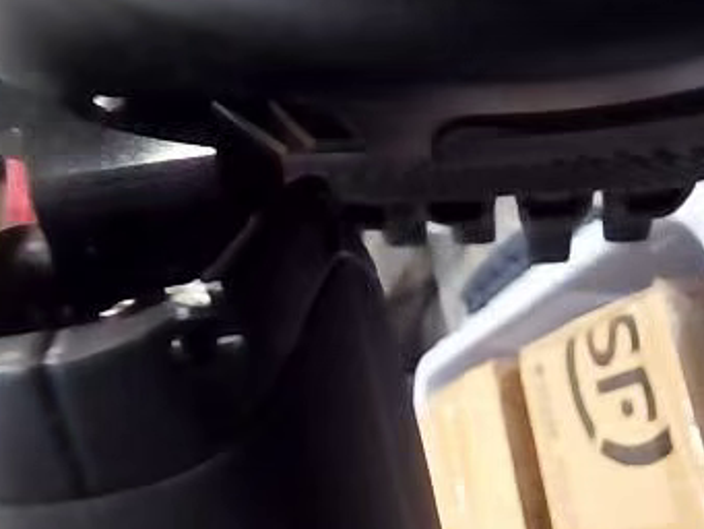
The spot at 9,523 appears at a camera distance of 5.6 centimeters.
Looking through the camera, the spot at 612,414 is about 28.7 centimeters away.
The spot at 308,401 sits 6.1 centimeters from the camera.
From the viewpoint of this photo, the spot at 612,381 is 28.5 centimeters away.
The estimated depth of the spot at 601,496 from the camera is 30.0 centimeters.
